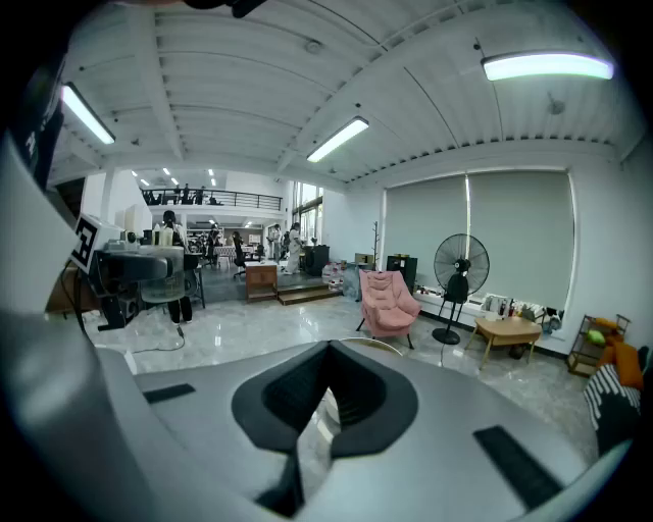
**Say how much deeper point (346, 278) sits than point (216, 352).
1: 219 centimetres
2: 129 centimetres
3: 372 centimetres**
1

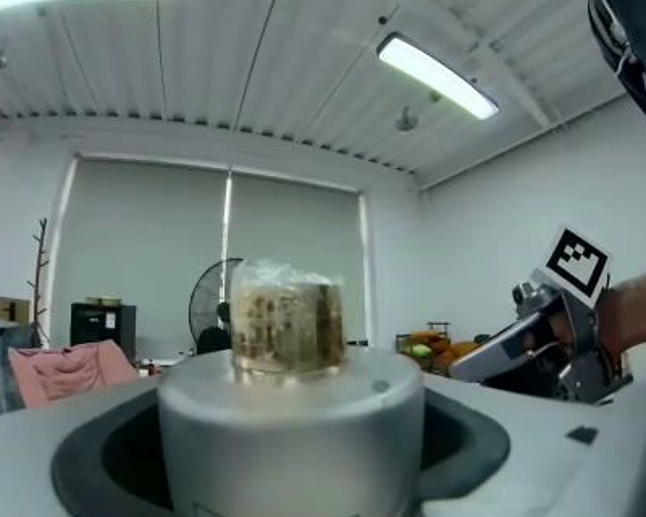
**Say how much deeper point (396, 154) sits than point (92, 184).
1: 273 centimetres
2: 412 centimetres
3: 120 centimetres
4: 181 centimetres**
3

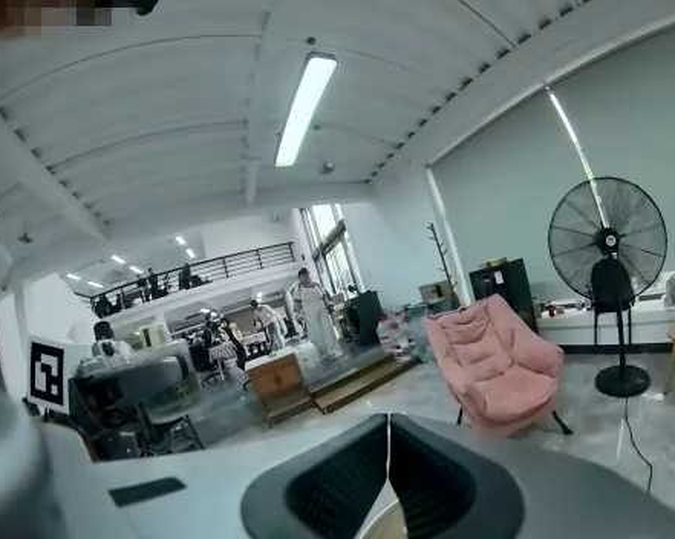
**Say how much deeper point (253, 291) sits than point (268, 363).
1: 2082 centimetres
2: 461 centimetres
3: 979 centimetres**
2

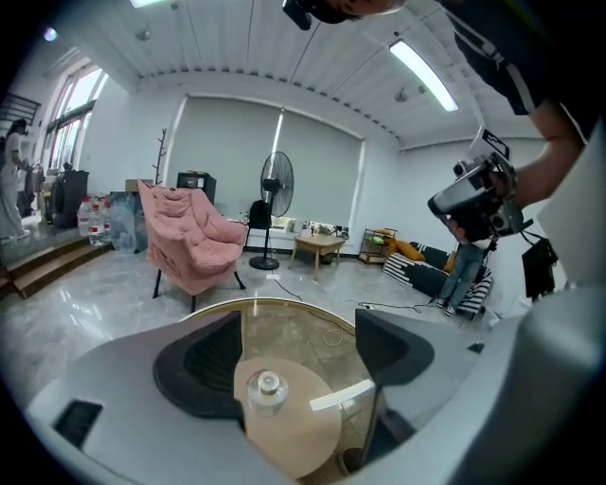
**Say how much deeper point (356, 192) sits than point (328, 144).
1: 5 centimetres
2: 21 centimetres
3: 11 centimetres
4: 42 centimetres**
4

